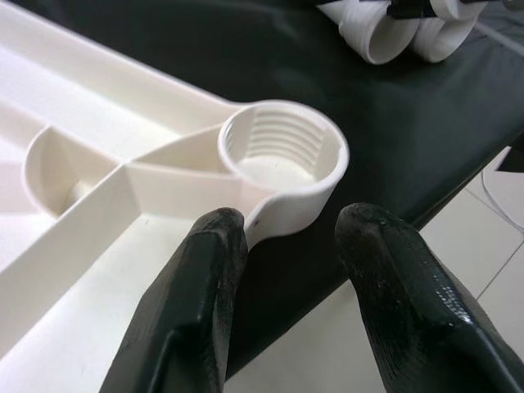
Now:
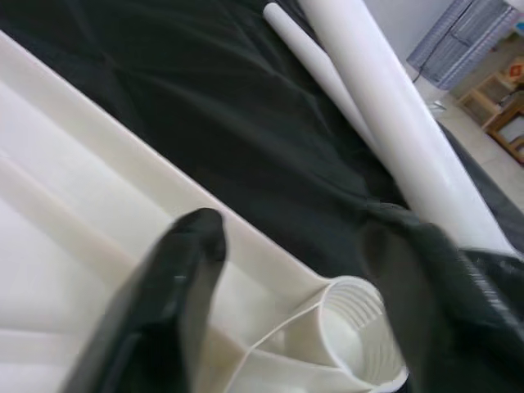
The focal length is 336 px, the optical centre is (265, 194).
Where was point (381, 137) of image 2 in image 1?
out of view
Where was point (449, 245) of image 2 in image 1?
on the gripper
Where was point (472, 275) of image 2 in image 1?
on the gripper
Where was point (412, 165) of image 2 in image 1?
out of view
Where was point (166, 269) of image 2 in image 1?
on the gripper
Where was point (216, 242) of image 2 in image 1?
on the gripper
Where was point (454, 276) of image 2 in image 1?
on the gripper
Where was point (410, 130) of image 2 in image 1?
out of view
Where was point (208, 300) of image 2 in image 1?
on the gripper
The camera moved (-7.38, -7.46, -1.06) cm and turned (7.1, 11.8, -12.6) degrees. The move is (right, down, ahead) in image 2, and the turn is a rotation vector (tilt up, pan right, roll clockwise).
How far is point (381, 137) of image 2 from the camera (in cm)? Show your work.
In image 1: out of view, so can't triangulate
Depth by eye: about 21.9 cm
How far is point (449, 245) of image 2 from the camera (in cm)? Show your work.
In image 1: it moves with the camera, so can't triangulate
Depth by eye: about 7.1 cm
